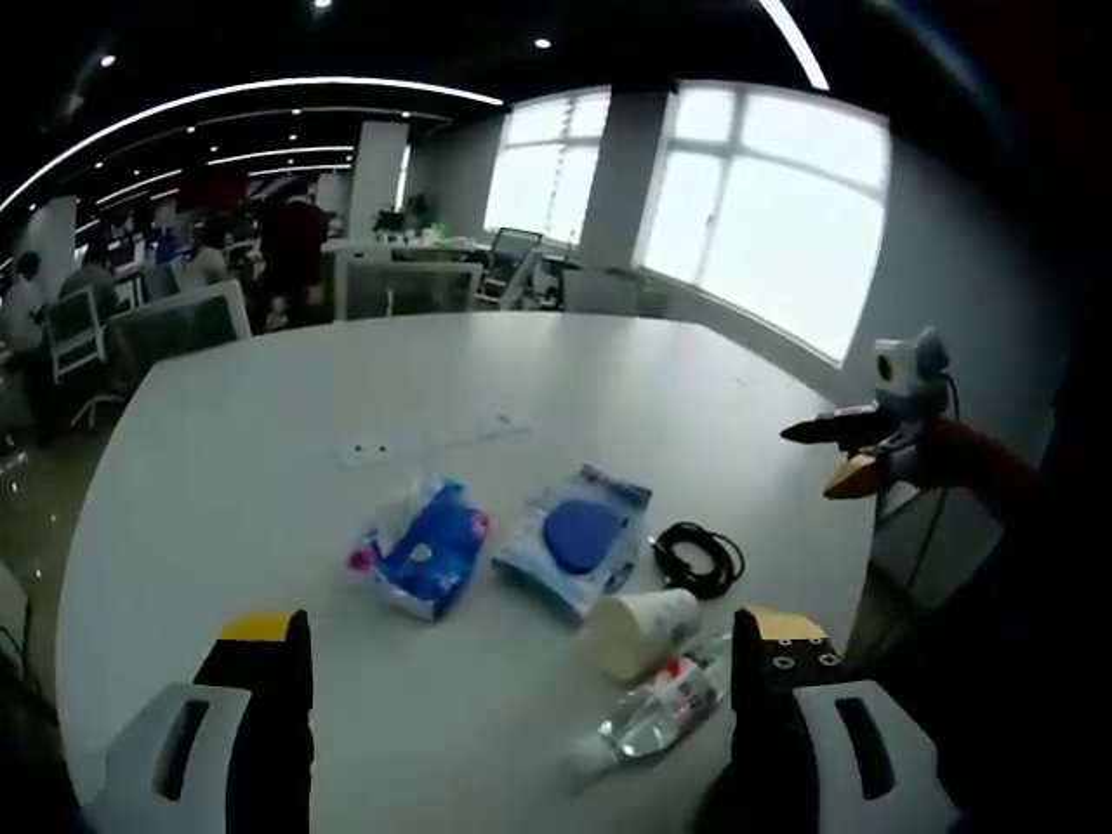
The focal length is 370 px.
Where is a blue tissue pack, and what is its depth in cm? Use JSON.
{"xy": [569, 551], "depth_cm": 35.0}
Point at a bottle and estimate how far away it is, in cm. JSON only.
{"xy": [666, 708], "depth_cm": 20.4}
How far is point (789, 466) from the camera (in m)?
0.591
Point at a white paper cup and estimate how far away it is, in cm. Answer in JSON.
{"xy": [635, 629], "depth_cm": 24.4}
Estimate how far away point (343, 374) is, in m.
0.615
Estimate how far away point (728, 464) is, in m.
0.558
